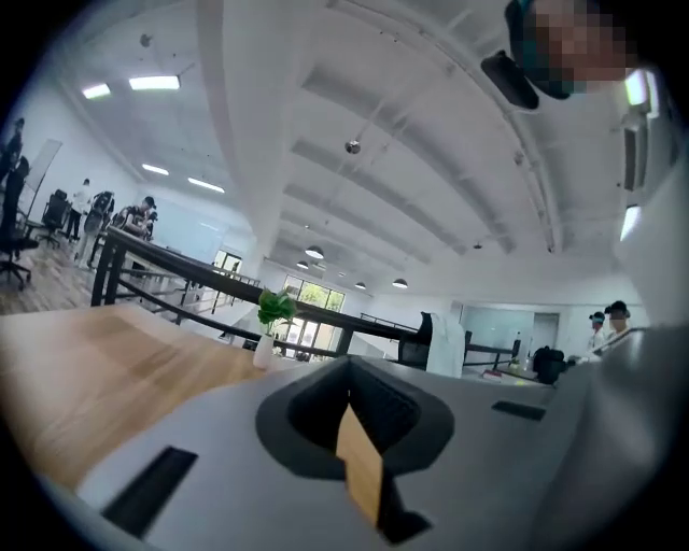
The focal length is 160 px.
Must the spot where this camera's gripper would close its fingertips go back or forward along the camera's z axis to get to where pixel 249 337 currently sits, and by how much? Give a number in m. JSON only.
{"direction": "forward", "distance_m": 0.602}

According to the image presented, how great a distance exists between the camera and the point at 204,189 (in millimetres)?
3591

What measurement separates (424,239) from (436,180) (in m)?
2.359

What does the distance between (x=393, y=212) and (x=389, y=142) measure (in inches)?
78.81

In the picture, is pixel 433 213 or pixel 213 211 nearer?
pixel 433 213

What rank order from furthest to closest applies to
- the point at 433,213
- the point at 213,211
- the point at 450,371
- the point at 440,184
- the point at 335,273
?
the point at 335,273 → the point at 213,211 → the point at 433,213 → the point at 440,184 → the point at 450,371

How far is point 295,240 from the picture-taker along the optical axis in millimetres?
6196

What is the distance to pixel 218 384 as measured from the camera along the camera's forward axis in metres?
0.312

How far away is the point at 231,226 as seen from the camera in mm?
4262

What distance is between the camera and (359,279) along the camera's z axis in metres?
7.390

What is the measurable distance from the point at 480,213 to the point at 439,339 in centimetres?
341.2

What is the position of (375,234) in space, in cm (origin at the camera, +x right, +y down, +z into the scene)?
(89.7, -130.4, 483.6)

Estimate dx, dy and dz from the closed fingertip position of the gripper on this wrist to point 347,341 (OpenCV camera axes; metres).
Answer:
(-0.001, 0.326, 0.791)

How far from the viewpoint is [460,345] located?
2.583ft

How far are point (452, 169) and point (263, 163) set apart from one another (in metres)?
3.145

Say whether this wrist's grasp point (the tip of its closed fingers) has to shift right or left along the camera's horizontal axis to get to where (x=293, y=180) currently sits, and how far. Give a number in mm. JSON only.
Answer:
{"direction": "left", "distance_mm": 1358}

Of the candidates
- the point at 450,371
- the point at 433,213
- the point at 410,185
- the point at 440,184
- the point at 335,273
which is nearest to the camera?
the point at 450,371

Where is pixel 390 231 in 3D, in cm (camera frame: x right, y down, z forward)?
(138.3, -139.6, 486.7)

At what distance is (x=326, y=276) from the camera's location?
7055 mm

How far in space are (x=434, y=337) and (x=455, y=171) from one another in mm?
2914

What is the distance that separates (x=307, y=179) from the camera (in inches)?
140.39

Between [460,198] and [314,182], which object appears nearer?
[460,198]

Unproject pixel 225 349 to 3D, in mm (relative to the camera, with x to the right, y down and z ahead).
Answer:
(-466, 283, 512)

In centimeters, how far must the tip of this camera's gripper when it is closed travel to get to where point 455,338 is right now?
97.9

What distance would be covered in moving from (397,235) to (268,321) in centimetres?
502.9

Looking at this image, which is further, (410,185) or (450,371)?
(410,185)

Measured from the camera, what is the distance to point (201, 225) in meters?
3.790
